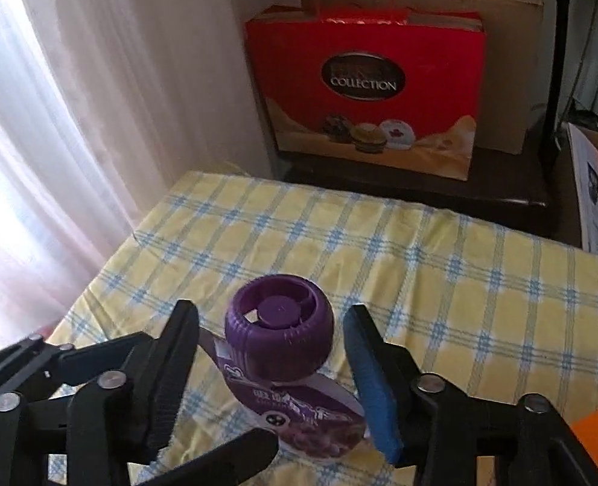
### Give the depth of the red box seen at 364,84 relative to the camera. A rough figure will do.
The distance between the camera and the red box seen at 364,84 comes out to 18 inches.

### Where along the depth axis is the surface at 569,364, counting from the camera? A rough figure will do.
The camera is separated from the surface at 569,364 by 7 inches.

### Determine the distance from the pale curtain seen at 69,24 to the purple cap seen at 280,326. A rough figure will do.
The distance separating the pale curtain seen at 69,24 and the purple cap seen at 280,326 is roughly 10 inches.

